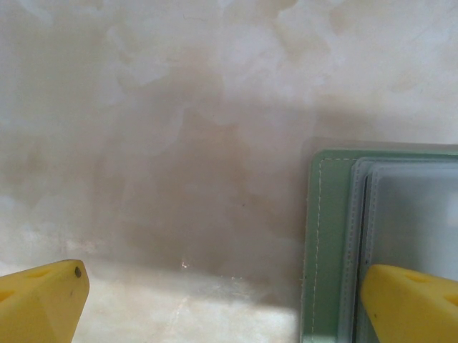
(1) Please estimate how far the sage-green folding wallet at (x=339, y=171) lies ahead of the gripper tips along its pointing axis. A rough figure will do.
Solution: 2 cm.
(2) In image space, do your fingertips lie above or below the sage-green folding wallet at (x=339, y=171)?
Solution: Below.
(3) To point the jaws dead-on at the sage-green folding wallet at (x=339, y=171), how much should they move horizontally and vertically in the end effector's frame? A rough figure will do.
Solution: 4 cm right; 3 cm up.
